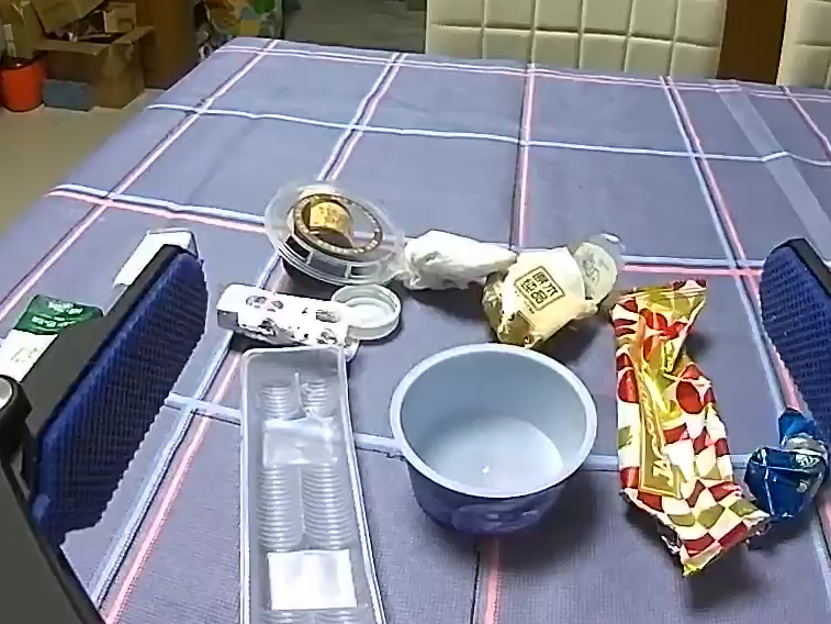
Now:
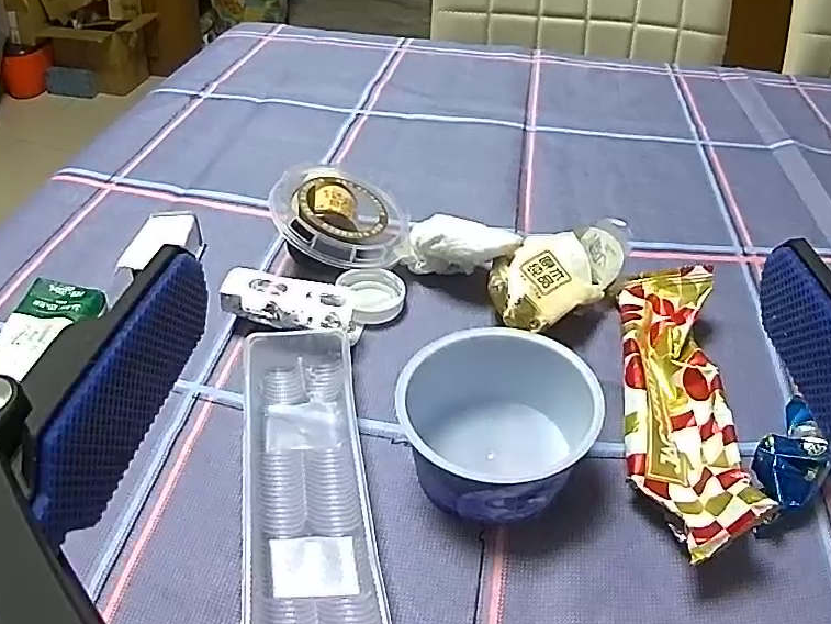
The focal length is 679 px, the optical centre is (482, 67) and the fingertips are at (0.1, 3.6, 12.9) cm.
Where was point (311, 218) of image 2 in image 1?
[306, 234]
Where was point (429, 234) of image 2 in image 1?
[424, 250]
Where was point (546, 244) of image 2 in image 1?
[539, 260]
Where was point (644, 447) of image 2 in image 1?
[637, 461]
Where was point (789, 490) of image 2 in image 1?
[781, 502]
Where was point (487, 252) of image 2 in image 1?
[481, 268]
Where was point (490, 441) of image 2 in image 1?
[484, 455]
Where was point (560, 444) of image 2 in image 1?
[554, 458]
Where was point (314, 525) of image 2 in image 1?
[311, 539]
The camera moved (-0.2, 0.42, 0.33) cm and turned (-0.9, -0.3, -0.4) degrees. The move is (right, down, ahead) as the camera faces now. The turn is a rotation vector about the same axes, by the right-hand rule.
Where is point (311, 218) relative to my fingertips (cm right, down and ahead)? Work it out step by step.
Same point in image 1: (306, 234)
Lens distortion: small
With the camera's turn undone = (306, 234) rotated by (0.9, 0.3, 0.4) degrees = (309, 221)
Parallax in y = 221 - 218 = 3 px, too small to triangulate
Depth by eye ≈ 37.2 cm
Right of the camera ≈ -9.8 cm
Down from the camera ≈ 8.6 cm
From the fingertips = (right, down, depth) - fingertips = (-9.8, 8.6, 37.2) - (0.1, 3.6, 12.9) = (-9.9, 5.0, 24.3) cm
If I closed now, would that point be between the fingertips? no
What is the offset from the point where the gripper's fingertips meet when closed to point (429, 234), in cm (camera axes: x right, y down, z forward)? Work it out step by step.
Same point in image 1: (424, 250)
Lens distortion: small
With the camera's turn undone = (424, 250) rotated by (0.9, 0.3, 0.4) degrees = (427, 238)
Parallax in y = 238 - 234 = 4 px, too small to triangulate
Depth by eye ≈ 37.9 cm
Right of the camera ≈ -3.0 cm
Down from the camera ≈ 9.5 cm
From the fingertips = (right, down, depth) - fingertips = (-3.0, 9.5, 37.9) - (0.1, 3.6, 12.9) = (-3.1, 5.9, 25.0) cm
If I closed now, would that point be between the fingertips? no
